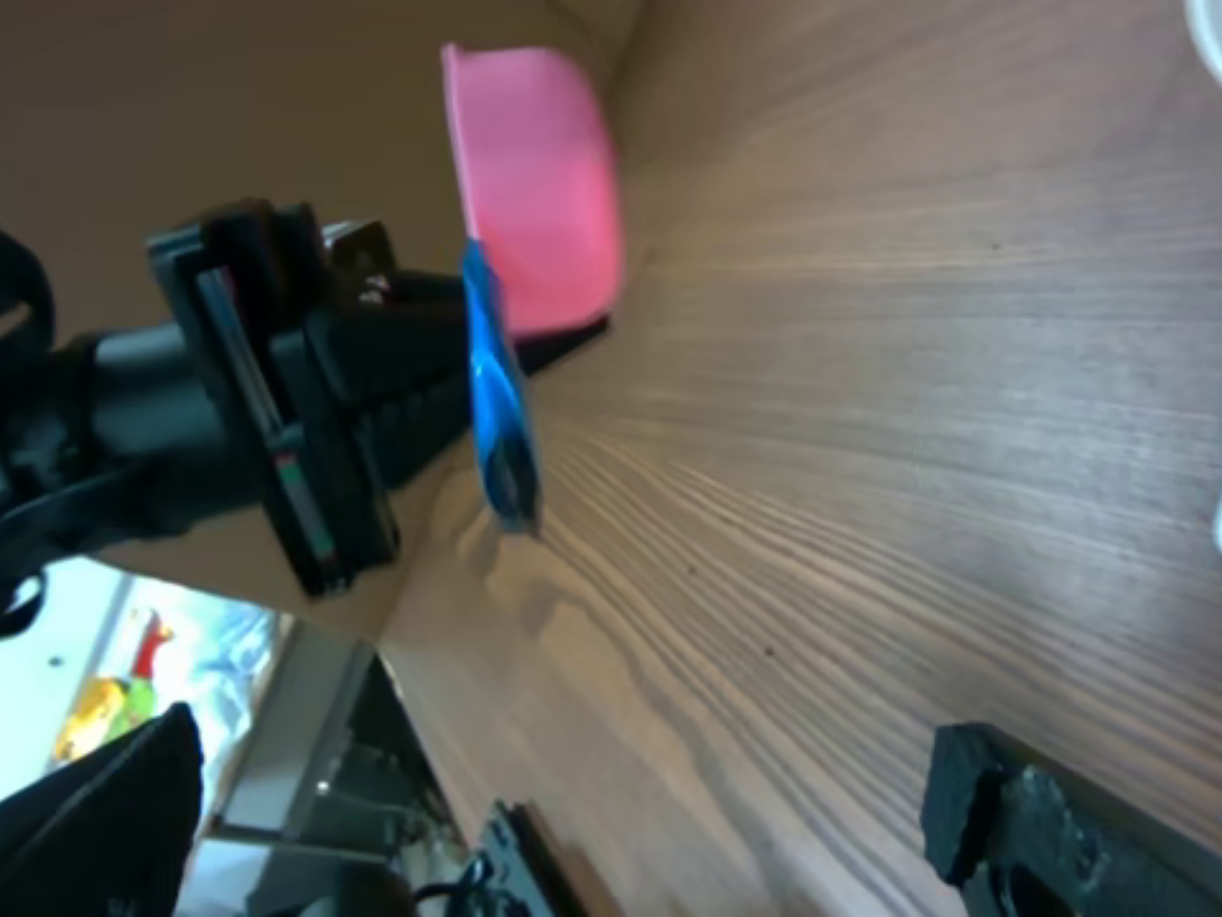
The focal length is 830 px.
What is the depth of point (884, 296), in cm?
38.9
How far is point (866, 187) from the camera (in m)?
0.428
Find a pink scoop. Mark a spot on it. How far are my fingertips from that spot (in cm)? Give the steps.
Where the fingertips would meet: pixel (575, 760), depth ≈ 9.5 cm
Pink scoop: pixel (530, 143), depth ≈ 19.2 cm
Forward = object depth − fingertip depth = 19.2 − 9.5 = 9.7 cm
Right of the fingertips ≈ -1.1 cm
Down from the fingertips ≈ -10.8 cm
Straight-line distance = √(forward² + right² + down²) = √(9.7² + (-1.1)² + (-10.8)²) = 14.6 cm
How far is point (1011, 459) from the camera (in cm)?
30.2
